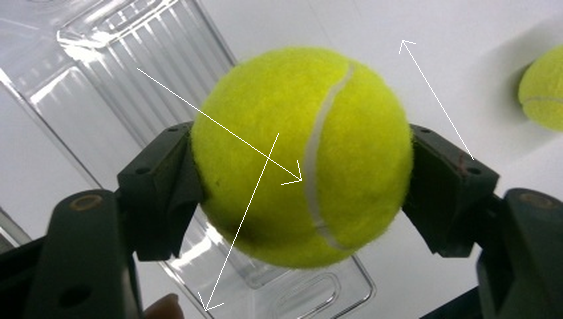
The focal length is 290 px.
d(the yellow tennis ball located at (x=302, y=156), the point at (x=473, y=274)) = 29.5 cm
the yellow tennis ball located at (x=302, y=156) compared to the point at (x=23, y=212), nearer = The yellow tennis ball located at (x=302, y=156)
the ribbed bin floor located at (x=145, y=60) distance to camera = 20.4 cm
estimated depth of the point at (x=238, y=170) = 8.0 cm
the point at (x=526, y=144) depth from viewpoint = 25.1 cm
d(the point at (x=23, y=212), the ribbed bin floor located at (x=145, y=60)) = 15.2 cm
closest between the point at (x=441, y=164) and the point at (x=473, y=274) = The point at (x=441, y=164)
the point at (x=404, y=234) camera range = 26.0 cm
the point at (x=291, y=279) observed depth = 25.8 cm
